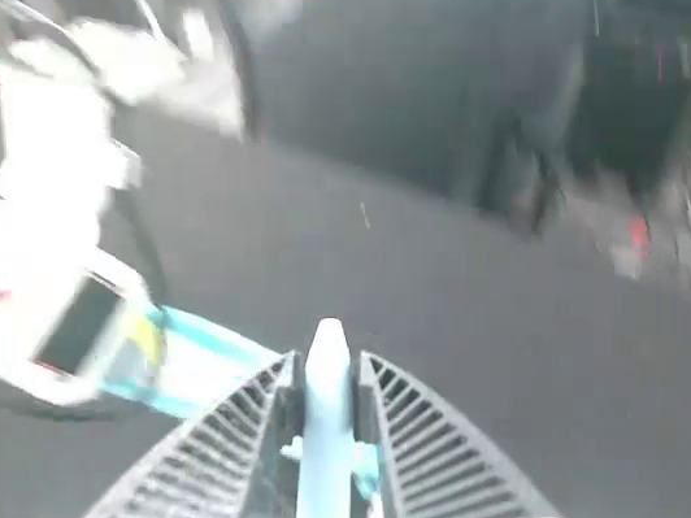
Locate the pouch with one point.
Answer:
[203, 357]

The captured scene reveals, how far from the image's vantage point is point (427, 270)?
486 mm

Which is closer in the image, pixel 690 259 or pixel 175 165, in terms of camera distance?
pixel 175 165

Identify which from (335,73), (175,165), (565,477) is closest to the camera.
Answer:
(565,477)

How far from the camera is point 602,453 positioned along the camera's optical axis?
38.0 centimetres

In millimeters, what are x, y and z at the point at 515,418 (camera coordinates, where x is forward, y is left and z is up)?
(397, -114, -108)

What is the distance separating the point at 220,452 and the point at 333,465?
0.04 m

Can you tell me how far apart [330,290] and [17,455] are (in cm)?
24.0

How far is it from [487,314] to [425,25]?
14.20 inches

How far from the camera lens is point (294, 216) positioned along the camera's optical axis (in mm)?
528

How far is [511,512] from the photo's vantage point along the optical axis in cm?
8.2

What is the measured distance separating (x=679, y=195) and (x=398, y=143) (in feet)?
3.76

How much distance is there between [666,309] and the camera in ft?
1.50

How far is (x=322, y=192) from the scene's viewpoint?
1.803ft

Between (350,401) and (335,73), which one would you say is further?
(335,73)

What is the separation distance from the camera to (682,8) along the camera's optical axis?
46.60 inches

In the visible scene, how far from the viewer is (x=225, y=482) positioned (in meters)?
0.09

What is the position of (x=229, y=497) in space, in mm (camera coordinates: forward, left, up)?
(85, 17, -34)
